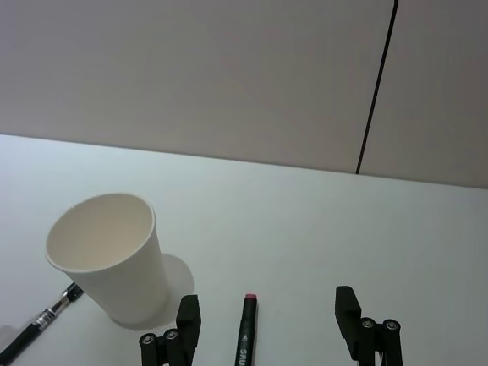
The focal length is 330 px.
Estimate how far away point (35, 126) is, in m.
0.552
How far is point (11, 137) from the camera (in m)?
0.574
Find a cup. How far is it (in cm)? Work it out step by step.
Position in the image: (102, 243)
Edge pixels: (71, 208), (167, 294)
Apparent size = √((167 − 71)² + (294 − 208)²) = 129 px
Physical size ≈ 12.5 cm
Distance = focal length × physical size ÷ apparent size = 330 × 12.5 ÷ 129 = 32.0 cm
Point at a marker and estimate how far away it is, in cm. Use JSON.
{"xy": [247, 330], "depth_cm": 31.6}
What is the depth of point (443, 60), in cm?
35.5
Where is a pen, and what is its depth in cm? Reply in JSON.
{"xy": [46, 317], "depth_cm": 33.1}
